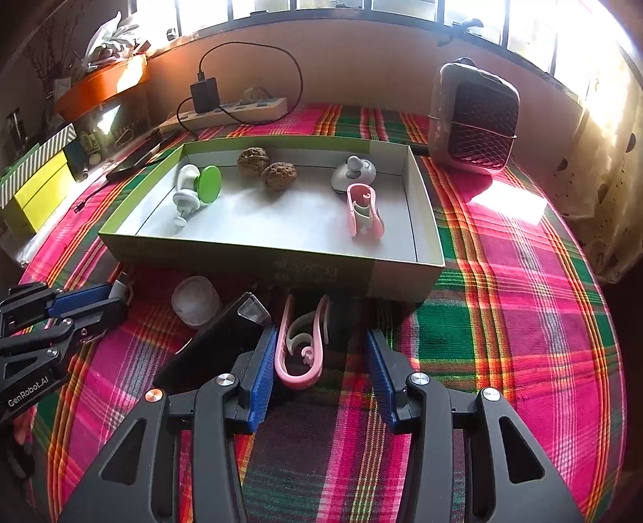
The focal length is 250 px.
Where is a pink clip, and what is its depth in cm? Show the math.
Position in the image: (313, 355)
Edge pixels: (278, 336), (323, 344)
Span in the image = sqrt((323 - 278)**2 + (344 - 336)**2) = 46 px
Physical span ~ 2.1 cm
Depth = focal length * physical span / span in the image = 250 * 2.1 / 46 = 11.4 cm
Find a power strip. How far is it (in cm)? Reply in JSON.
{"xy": [273, 108], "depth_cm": 33.4}
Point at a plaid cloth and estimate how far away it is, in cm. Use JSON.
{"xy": [514, 316], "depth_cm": 13.0}
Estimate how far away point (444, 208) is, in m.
0.20
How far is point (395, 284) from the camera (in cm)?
12.7
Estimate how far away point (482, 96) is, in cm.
16.8
